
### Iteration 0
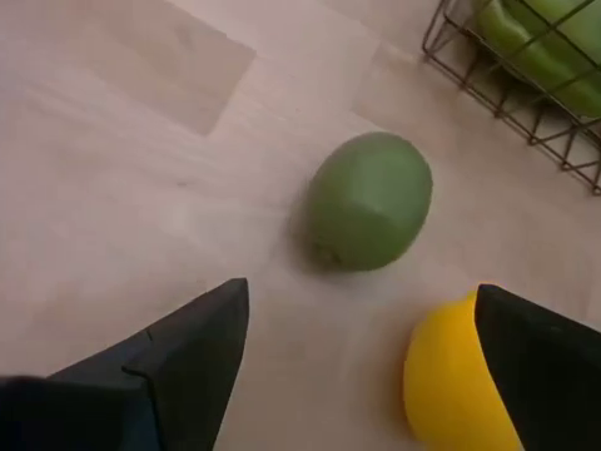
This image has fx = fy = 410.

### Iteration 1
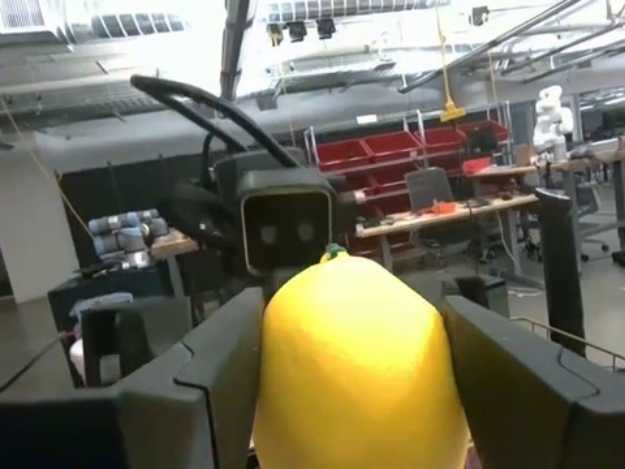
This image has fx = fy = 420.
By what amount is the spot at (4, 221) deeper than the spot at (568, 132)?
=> About 123.1 cm.
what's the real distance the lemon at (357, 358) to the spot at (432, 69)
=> 549.7 cm or so.
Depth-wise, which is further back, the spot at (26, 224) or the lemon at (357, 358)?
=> My answer is the spot at (26, 224).
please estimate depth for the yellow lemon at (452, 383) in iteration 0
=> About 15.4 cm from the camera.
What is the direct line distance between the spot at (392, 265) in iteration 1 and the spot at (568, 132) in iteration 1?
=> Straight line: 175.8 cm.
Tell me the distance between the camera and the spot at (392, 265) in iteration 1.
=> About 369.5 cm.
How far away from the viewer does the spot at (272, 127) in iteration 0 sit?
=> About 19.6 cm.
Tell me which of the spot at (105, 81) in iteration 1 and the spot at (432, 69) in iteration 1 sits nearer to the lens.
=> The spot at (105, 81) in iteration 1, I think.
